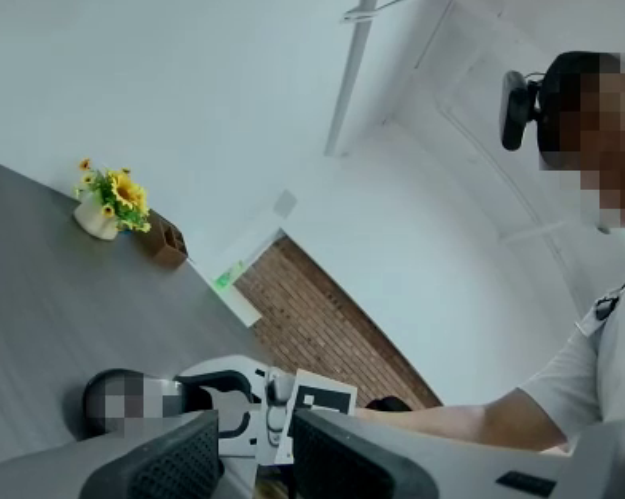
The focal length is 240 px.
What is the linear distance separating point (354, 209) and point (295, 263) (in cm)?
74.0

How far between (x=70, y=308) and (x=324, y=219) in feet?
6.871

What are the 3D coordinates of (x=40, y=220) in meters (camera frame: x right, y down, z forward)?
(-0.506, -0.087, 0.288)

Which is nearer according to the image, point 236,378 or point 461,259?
point 236,378

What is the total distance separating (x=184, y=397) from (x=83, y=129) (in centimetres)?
65.0

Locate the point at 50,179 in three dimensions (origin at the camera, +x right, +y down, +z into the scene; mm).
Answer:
(-630, -220, 387)

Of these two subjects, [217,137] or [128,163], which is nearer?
[128,163]

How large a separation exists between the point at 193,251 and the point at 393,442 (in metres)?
1.568

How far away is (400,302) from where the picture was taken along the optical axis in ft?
7.123

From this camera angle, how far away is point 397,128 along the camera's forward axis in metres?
2.557

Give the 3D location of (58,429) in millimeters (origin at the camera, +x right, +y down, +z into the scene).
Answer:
(-218, 153, 97)

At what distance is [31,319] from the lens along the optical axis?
15.1 centimetres

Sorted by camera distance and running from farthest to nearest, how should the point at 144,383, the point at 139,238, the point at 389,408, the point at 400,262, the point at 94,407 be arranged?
the point at 400,262
the point at 389,408
the point at 139,238
the point at 144,383
the point at 94,407

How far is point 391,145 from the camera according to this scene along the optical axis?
249.5cm

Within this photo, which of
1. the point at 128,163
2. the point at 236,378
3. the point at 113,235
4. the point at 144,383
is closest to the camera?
the point at 144,383

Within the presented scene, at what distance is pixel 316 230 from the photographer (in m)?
2.215

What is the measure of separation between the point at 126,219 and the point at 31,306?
352 millimetres

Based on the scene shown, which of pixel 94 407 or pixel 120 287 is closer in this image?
pixel 94 407

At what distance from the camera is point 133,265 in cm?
53.9

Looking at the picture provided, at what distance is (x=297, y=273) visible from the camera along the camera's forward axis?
2286 millimetres

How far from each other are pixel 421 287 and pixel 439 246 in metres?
0.444

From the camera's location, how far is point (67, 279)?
263mm

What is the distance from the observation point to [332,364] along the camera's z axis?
7.007 ft
